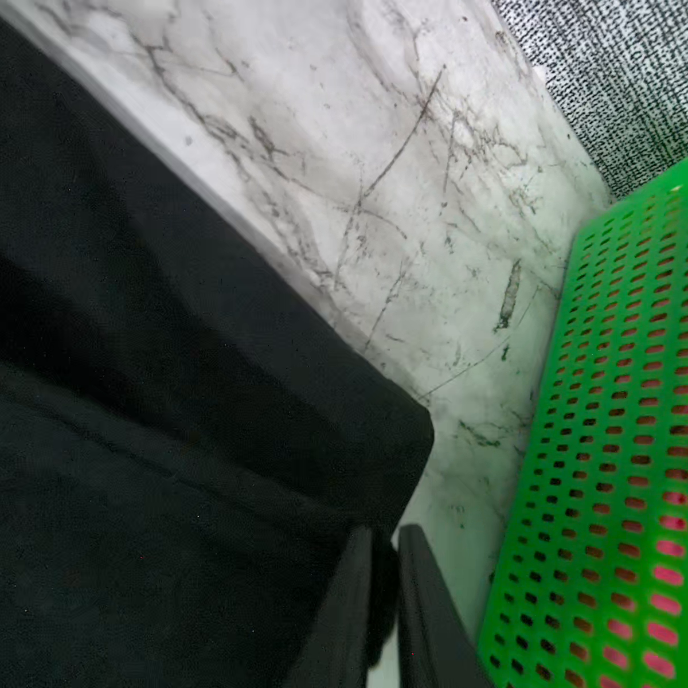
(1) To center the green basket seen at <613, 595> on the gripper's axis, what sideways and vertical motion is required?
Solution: Move 7.3 centimeters to the right and 4.0 centimeters down.
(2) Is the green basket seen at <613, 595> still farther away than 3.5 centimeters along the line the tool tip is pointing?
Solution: No.
